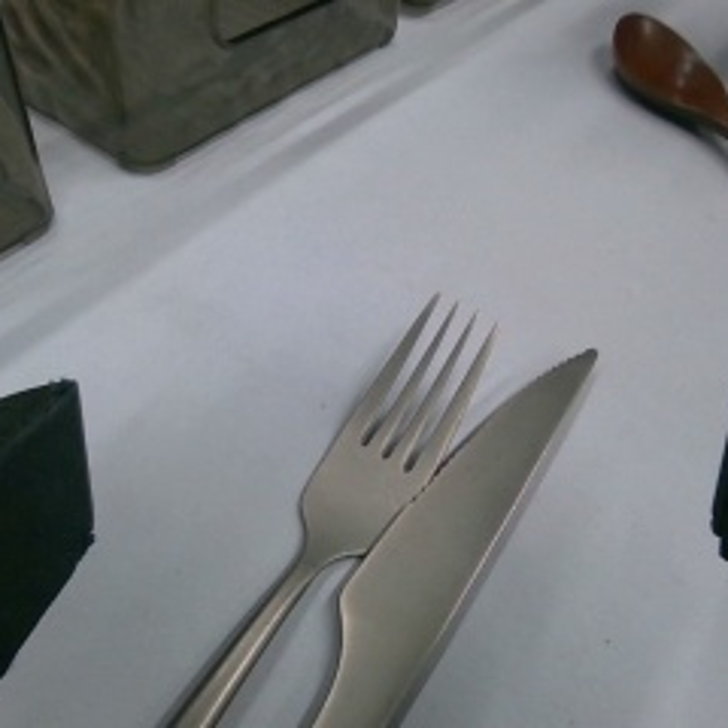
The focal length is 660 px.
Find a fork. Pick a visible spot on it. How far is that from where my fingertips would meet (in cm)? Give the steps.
Where the fingertips would meet: at (402, 401), depth: about 11.2 cm
Fork: at (380, 462), depth: about 15.1 cm
Forward = object depth - fingertip depth = 15.1 - 11.2 = 3.9 cm
Right of the fingertips: about -0.1 cm
Down from the fingertips: about 1.6 cm
Distance = sqrt(forward^2 + right^2 + down^2) = sqrt(3.9^2 + (-0.1)^2 + 1.6^2) = 4.2 cm
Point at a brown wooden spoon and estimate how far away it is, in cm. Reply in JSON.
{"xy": [662, 68], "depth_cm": 27.0}
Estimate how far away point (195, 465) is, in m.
0.148
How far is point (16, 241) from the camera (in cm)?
18.3
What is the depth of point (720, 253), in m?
0.219
